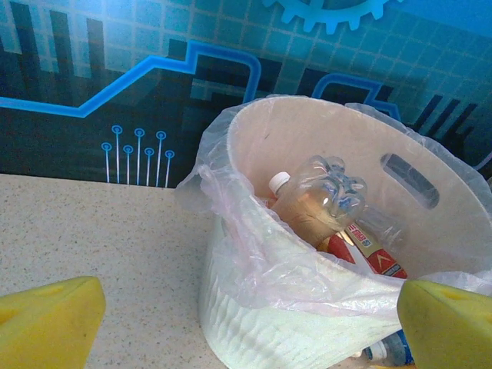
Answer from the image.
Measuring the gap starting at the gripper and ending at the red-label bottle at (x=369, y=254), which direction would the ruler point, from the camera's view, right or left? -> Right.
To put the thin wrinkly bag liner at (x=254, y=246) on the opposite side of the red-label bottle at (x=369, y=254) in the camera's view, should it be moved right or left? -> Right.
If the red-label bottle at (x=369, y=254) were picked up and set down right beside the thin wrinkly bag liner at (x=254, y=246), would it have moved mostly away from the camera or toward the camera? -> Toward the camera.
